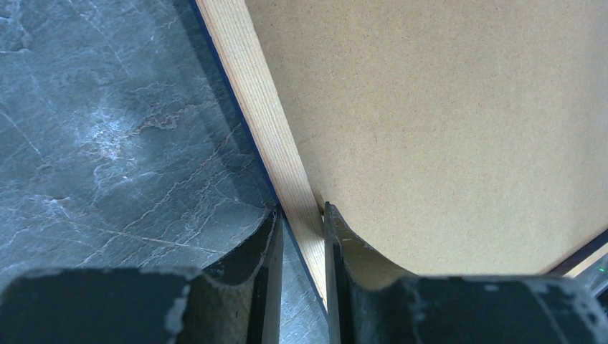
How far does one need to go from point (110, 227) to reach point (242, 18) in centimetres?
9.8

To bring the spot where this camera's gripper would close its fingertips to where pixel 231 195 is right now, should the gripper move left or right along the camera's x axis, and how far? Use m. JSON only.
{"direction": "left", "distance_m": 0.033}

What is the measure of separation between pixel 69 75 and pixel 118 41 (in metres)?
0.020

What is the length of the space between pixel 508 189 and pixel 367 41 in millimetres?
156

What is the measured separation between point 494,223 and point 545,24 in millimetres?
134

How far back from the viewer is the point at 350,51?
14.3 cm

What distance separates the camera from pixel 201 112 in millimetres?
126

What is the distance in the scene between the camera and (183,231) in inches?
5.49

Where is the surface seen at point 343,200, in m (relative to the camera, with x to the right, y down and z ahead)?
(0.018, 0.014, 0.166)

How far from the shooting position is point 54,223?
118 millimetres

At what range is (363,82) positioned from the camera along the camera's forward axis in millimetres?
150

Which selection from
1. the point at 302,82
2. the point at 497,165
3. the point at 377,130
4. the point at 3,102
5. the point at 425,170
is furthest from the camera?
the point at 497,165

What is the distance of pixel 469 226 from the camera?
21.5 centimetres

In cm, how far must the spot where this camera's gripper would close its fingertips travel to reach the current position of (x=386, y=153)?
5.6

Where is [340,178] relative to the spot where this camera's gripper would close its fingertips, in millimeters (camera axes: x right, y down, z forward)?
(18, -15, 12)

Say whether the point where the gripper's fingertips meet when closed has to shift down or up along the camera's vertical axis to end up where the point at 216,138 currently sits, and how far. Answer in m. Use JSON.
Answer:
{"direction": "up", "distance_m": 0.033}

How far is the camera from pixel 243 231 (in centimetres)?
15.1

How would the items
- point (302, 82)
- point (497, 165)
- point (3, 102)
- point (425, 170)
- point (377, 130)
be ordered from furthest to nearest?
point (497, 165) → point (425, 170) → point (377, 130) → point (302, 82) → point (3, 102)

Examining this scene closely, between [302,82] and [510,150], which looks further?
[510,150]

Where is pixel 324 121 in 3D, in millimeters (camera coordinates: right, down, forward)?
(7, -25, 148)

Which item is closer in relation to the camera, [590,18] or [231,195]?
[231,195]

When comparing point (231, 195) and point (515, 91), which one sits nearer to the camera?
point (231, 195)

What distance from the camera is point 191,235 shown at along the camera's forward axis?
0.142m

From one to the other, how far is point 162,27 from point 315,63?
62 mm

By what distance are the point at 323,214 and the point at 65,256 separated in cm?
11.2

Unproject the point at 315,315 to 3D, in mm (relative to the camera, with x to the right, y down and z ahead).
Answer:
(1, 23, 50)

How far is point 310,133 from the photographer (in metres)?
0.147
